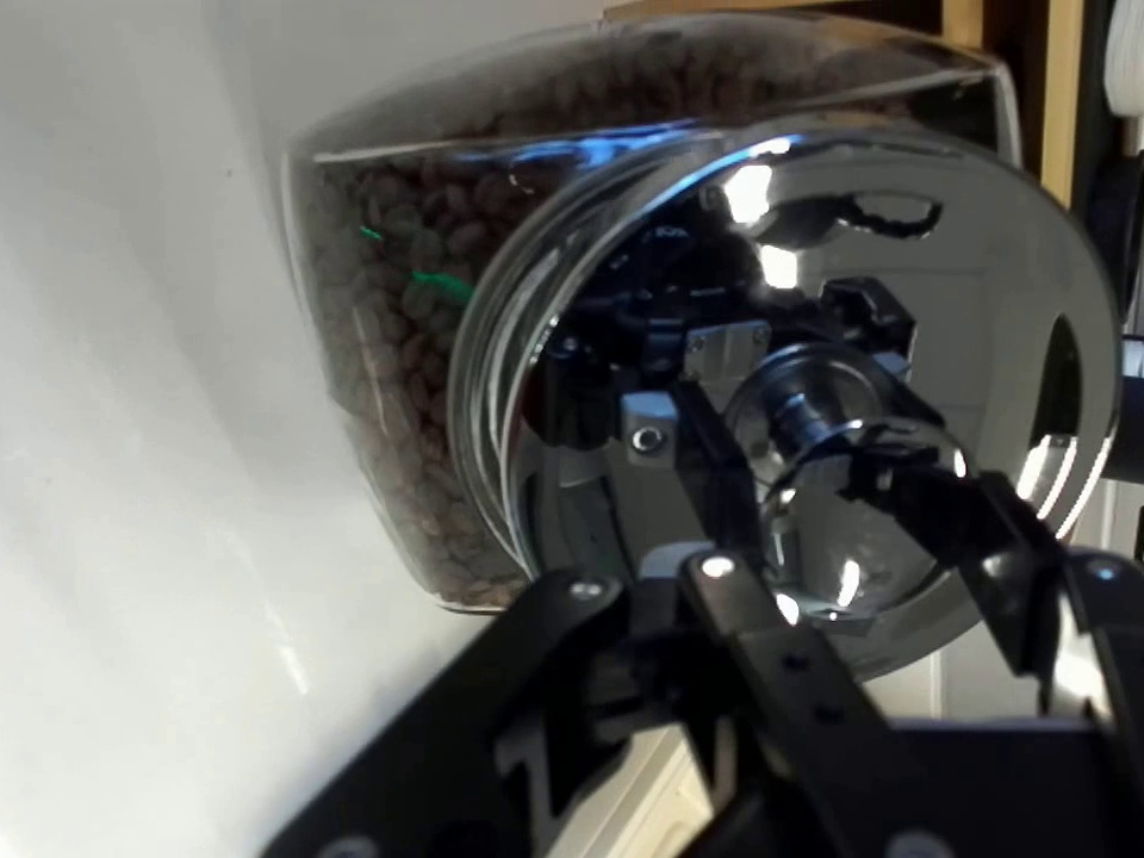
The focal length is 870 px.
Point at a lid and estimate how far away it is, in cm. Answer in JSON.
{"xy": [847, 224], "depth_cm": 17.4}
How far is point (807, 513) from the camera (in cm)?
16.9
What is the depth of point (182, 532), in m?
0.25
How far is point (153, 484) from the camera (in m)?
0.24
